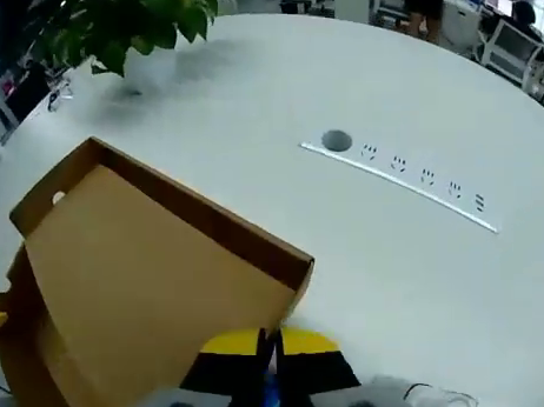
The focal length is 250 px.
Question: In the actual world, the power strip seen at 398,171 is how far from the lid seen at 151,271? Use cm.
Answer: 28.8

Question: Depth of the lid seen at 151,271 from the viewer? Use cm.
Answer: 16.6

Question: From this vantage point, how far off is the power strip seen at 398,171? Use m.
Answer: 0.279

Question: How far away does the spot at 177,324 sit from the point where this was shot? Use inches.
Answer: 5.5

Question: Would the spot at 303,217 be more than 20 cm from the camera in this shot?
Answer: Yes

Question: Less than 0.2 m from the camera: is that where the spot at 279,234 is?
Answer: No

